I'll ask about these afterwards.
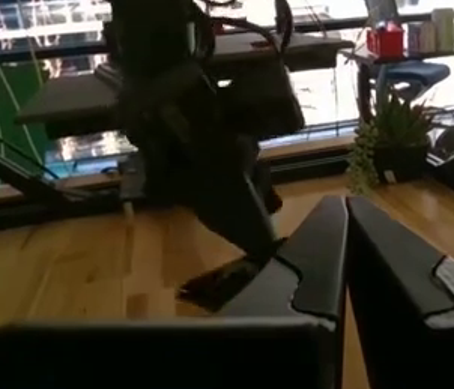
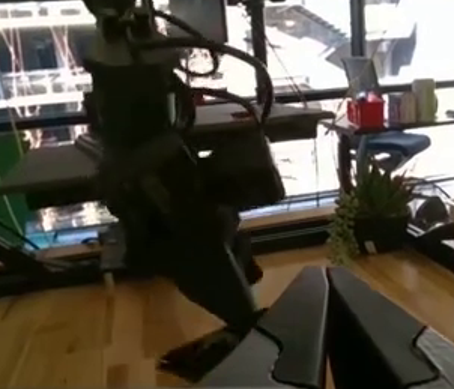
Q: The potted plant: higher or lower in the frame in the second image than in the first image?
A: lower
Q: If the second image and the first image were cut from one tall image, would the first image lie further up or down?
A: down
